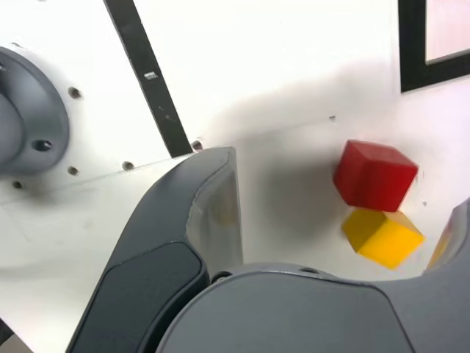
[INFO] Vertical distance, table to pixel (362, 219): 1.8 cm
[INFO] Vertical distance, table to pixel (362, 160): 3.6 cm
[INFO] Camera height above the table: 22.6 cm
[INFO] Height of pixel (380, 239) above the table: 4.1 cm
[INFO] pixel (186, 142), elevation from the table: 0.0 cm
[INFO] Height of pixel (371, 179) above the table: 4.2 cm
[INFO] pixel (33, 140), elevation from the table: 2.0 cm
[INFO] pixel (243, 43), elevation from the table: 0.0 cm
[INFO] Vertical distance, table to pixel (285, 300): 18.6 cm
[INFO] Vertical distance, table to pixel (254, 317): 18.9 cm
